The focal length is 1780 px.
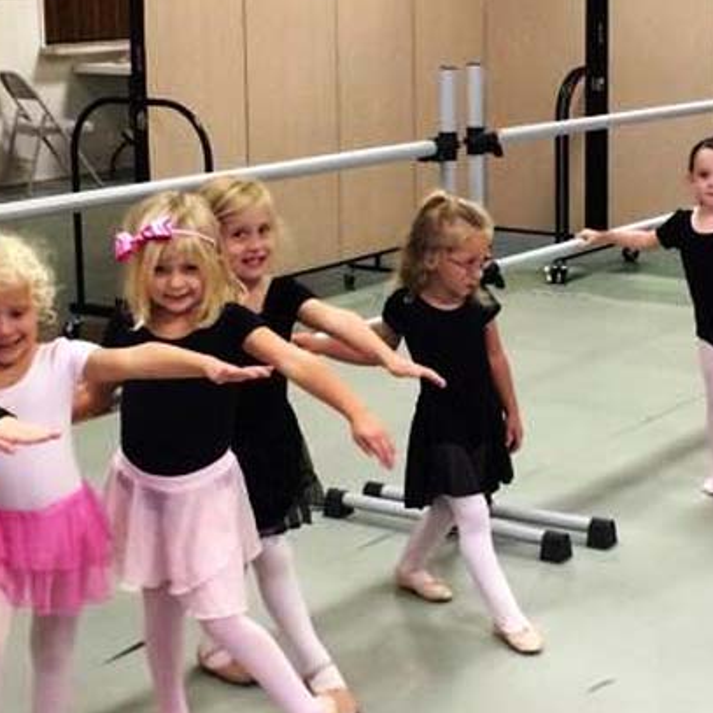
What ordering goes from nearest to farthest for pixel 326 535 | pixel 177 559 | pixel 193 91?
pixel 177 559, pixel 326 535, pixel 193 91

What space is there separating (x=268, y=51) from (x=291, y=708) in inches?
179

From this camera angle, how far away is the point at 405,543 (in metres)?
4.31

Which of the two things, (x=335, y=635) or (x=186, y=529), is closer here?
(x=186, y=529)

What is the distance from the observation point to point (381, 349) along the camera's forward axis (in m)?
3.05

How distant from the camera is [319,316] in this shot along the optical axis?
123 inches

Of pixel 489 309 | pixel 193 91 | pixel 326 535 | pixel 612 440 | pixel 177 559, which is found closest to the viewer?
pixel 177 559

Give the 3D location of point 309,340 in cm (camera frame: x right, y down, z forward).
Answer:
(-9, -3, 350)

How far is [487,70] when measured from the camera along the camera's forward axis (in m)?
8.36

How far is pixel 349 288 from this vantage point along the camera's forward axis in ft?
25.2

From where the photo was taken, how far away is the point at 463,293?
3.64 metres

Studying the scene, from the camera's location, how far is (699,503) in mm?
4648

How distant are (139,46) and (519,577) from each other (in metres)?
3.20

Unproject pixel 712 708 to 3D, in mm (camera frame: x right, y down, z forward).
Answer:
(659, 654, 3364)

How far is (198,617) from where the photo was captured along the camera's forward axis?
293cm

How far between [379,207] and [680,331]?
164cm

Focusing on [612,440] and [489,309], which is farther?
[612,440]

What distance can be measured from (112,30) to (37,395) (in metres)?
9.45

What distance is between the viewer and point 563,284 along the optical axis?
25.3 feet

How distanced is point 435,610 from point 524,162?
15.4ft

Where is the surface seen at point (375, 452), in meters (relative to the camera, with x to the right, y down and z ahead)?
(0.03, 0.14, 2.66)

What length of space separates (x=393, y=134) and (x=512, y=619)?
446 centimetres

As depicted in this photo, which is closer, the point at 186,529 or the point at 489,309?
the point at 186,529
